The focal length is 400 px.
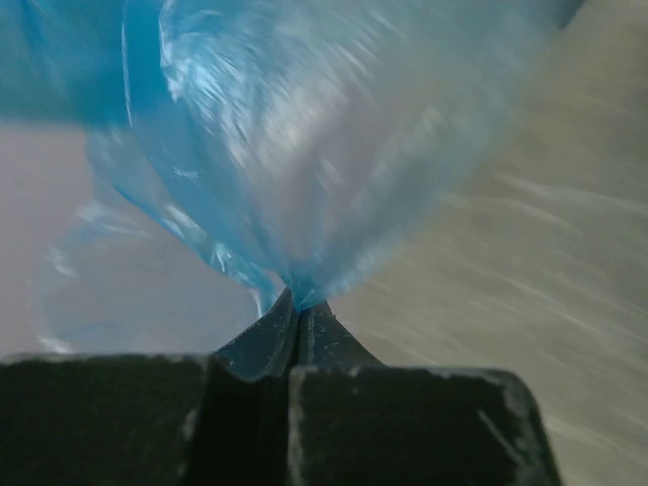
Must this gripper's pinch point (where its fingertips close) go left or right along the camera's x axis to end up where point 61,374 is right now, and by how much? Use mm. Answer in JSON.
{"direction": "left", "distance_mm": 17}

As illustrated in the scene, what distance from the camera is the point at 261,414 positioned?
0.051 m

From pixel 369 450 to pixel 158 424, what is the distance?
17 millimetres

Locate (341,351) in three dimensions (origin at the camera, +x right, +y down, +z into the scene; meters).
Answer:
(0.004, 0.023, 0.084)

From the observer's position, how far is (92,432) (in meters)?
0.031

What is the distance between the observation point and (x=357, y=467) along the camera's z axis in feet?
0.096

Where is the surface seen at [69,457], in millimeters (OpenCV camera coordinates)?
(-19, 16, 30)

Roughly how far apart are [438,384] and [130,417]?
0.025 m

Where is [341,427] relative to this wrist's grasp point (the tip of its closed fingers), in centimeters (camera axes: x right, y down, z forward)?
(0.7, -0.3, -11.8)

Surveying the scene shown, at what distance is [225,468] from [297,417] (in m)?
0.019

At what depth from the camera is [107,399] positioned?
0.106ft

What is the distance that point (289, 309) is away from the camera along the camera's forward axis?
113mm

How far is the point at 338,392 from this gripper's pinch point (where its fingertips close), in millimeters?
117

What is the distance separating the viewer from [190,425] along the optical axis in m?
0.033

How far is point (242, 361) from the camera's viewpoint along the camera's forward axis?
77mm

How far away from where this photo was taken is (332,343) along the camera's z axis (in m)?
0.089

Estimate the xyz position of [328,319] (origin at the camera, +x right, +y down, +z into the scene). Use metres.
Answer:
(0.002, 0.020, 0.106)

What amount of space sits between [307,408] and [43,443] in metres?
0.021

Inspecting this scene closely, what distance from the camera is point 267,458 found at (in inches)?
2.56

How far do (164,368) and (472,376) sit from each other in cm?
2.7
